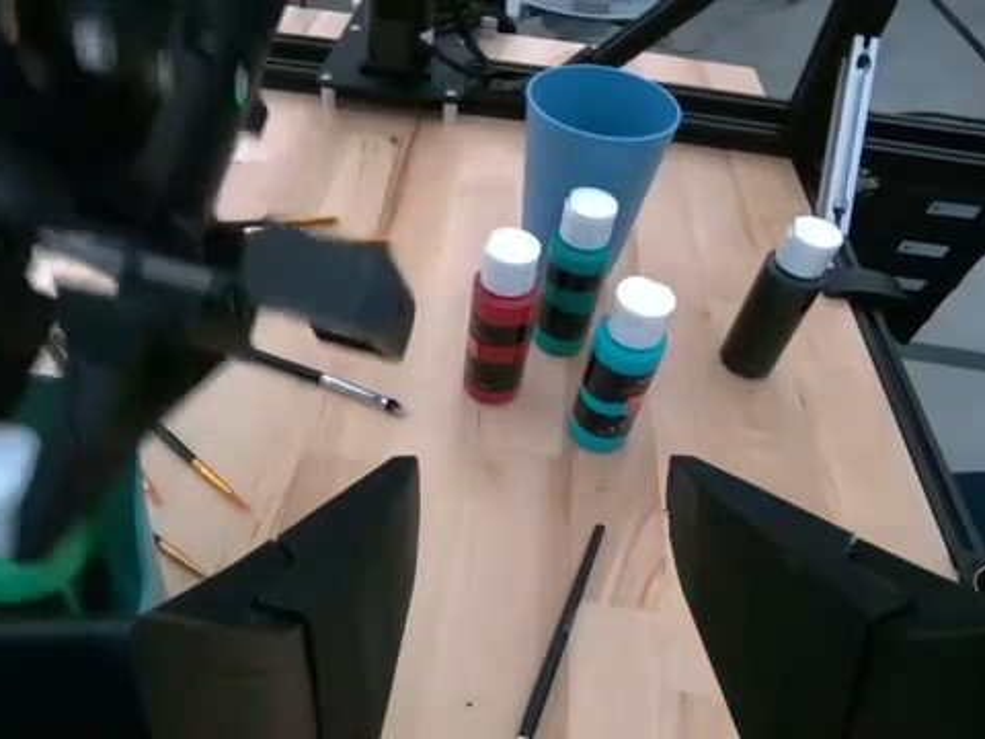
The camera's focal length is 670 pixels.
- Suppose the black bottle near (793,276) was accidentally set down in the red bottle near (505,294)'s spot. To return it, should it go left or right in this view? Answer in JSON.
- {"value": "right"}
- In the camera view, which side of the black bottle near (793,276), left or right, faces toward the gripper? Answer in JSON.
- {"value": "left"}
